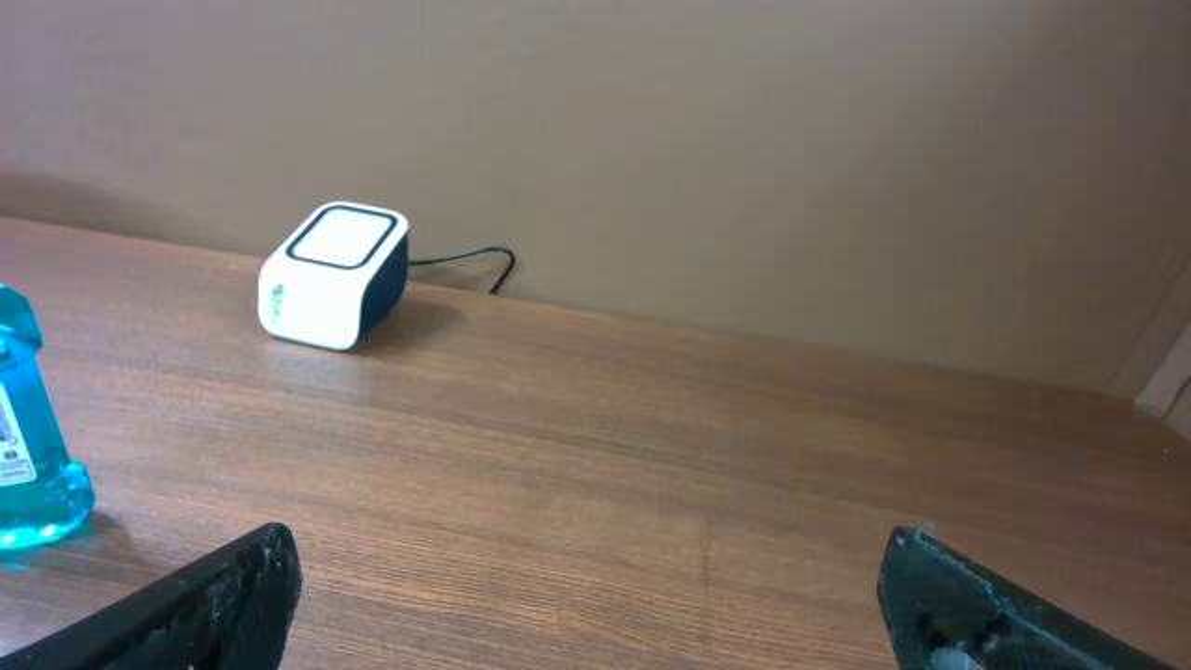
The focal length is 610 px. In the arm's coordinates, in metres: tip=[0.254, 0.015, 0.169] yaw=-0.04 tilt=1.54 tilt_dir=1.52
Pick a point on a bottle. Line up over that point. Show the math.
Bottle: at (47, 495)
Going straight down, the gripper lands: below the picture
Gap right in the picture: about -0.238 m
Gap up in the picture: about 0.151 m
Picture right, in the arm's axes = (cos(yaw), sin(yaw)) = (cos(-0.04), sin(-0.04)) = (0.999, -0.040)
Picture up, in the arm's axes = (-sin(yaw), cos(yaw)) = (0.040, 0.999)
Move = gap right * picture right + gap up * picture up = -0.238 * (0.999, -0.040) + 0.151 * (0.040, 0.999) = (-0.232, 0.160) m
Goal = tip + move = (0.254, 0.015) + (-0.232, 0.160) = (0.022, 0.175) m
Distance to move = sqrt((-0.232)^2 + 0.160^2) = 0.282 m
Lined up before the move (within 0.02 m)? 0.282 >= 0.02, so no
